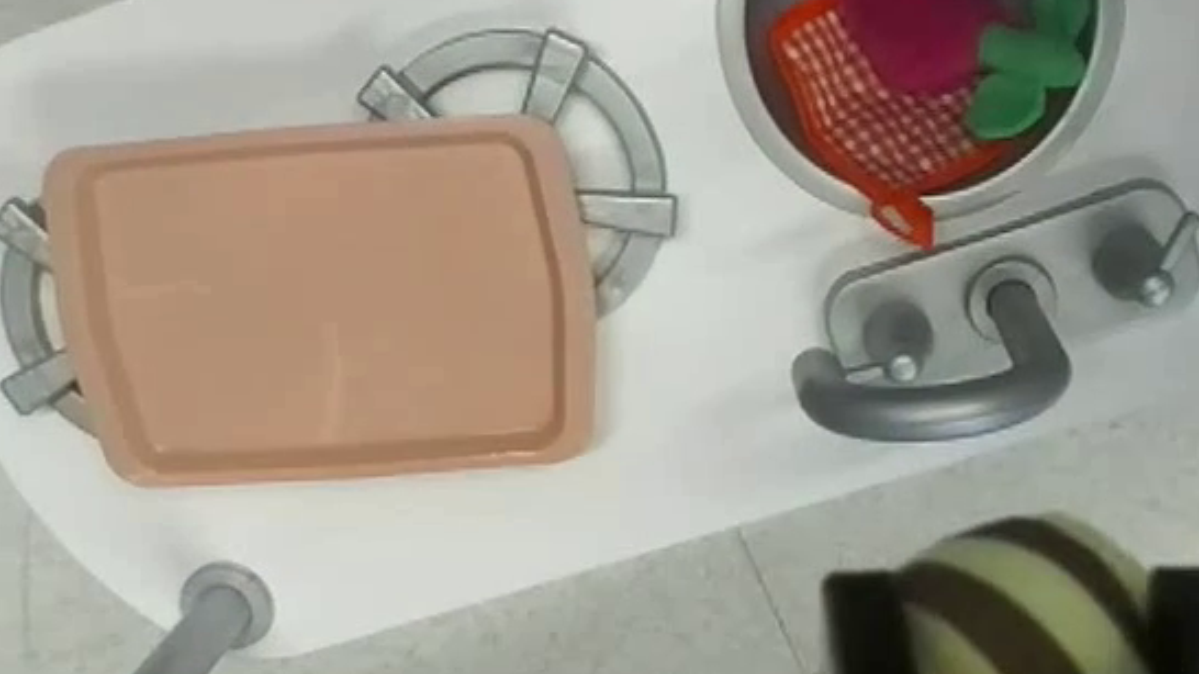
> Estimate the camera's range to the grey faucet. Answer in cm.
55.9 centimetres.
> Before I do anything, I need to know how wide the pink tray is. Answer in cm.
15.1 centimetres.
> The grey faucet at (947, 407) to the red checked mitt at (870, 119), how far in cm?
17.8 centimetres.
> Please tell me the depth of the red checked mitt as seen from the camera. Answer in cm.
68.0 centimetres.
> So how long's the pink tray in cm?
23.4 centimetres.
